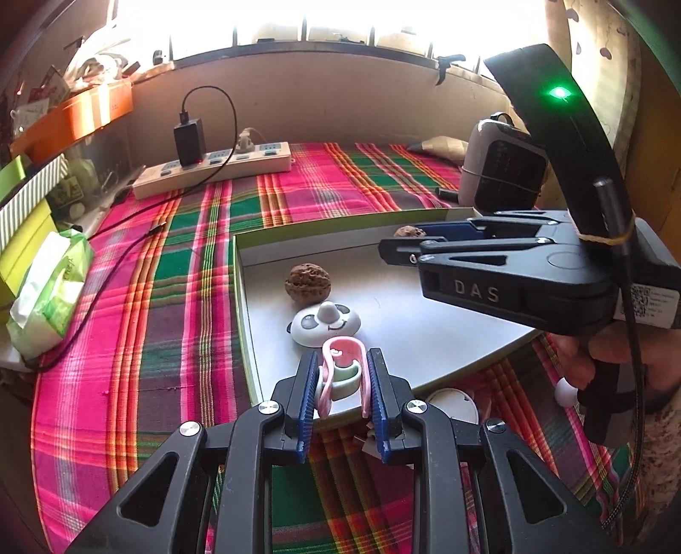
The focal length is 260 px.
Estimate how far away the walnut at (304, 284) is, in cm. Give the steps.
Actual span ≈ 3.2 cm
Endpoints: (284, 284), (330, 284)
Apparent span = 330 − 284 = 46 px
Depth = focal length × actual span ÷ apparent span = 260 × 3.2 ÷ 46 = 18.1 cm
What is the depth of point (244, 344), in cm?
13.1
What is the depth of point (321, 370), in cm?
11.5
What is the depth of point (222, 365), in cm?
15.5
